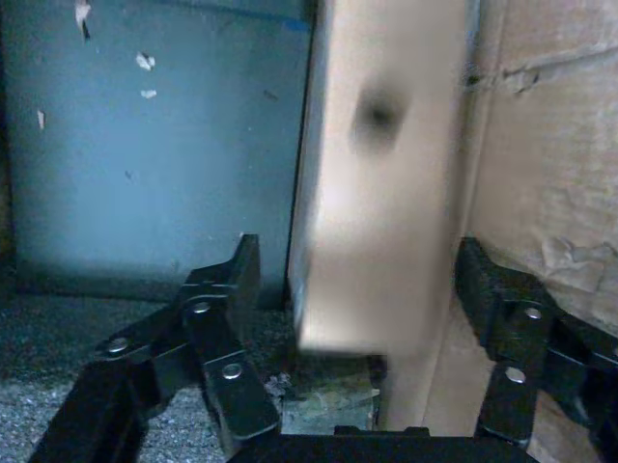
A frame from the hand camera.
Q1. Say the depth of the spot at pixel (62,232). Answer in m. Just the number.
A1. 0.287

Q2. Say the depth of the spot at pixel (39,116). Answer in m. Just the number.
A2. 0.268

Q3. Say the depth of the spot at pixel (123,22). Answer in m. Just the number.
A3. 0.256

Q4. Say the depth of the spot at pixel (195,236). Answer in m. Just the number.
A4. 0.291

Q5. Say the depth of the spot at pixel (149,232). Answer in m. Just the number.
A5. 0.289

